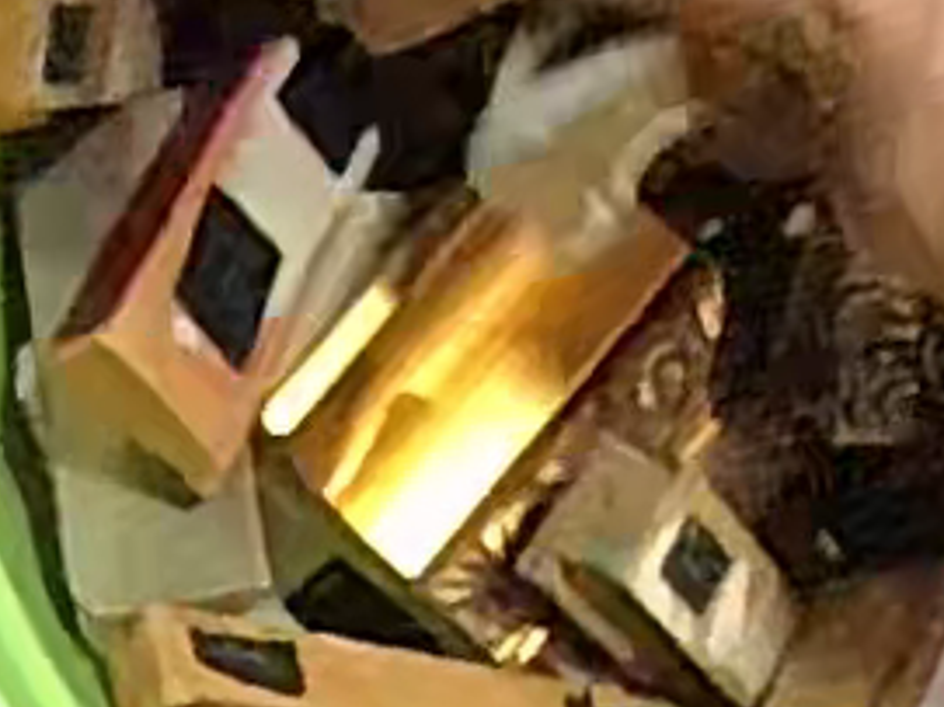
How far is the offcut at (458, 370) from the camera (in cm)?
48.4
